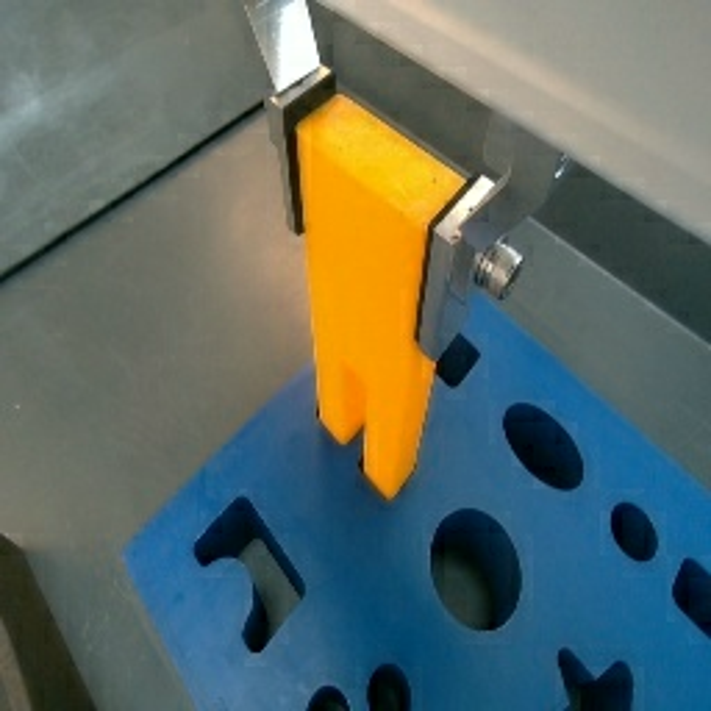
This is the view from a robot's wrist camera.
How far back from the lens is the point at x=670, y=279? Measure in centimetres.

33

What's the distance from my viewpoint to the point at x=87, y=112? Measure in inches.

15

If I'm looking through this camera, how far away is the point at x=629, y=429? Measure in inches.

9

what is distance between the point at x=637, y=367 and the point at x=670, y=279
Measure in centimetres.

6

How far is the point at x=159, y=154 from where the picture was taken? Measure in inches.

16

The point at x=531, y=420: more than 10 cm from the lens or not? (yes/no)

yes

